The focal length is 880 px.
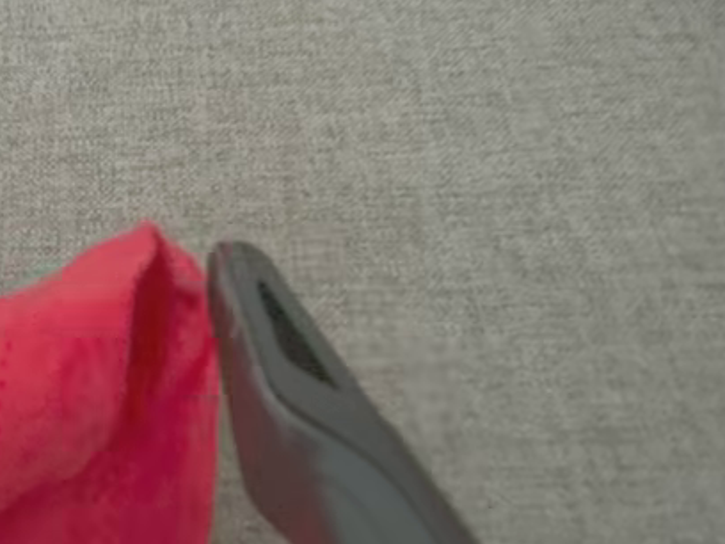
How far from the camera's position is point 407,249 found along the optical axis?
144mm

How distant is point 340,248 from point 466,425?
3.1 centimetres

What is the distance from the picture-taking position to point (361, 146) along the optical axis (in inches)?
5.99

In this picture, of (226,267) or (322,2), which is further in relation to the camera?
(322,2)

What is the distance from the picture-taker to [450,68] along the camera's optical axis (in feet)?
0.54

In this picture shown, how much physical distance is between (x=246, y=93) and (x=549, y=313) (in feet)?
0.19

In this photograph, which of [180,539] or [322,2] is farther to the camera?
[322,2]

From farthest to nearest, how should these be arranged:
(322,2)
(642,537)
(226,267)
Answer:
(322,2), (642,537), (226,267)

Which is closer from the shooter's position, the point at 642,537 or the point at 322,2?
the point at 642,537

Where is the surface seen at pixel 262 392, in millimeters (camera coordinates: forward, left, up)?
(86, 9, -12)

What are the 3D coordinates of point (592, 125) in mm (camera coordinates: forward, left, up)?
(162, -36, 25)

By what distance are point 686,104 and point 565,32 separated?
0.02 m

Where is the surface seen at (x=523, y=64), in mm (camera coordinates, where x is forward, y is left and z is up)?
(166, -27, 36)

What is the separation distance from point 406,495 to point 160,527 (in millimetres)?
46

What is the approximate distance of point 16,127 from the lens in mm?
143

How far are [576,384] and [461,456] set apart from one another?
0.78 inches

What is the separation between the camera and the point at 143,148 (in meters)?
0.14

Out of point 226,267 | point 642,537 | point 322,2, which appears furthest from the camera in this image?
point 322,2

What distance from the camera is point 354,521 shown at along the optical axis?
0.08m

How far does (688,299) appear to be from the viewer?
0.487 feet

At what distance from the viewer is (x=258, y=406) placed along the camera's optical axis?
0.285ft

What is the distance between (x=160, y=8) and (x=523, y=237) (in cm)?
7.5

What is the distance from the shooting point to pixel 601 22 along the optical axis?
0.17 meters
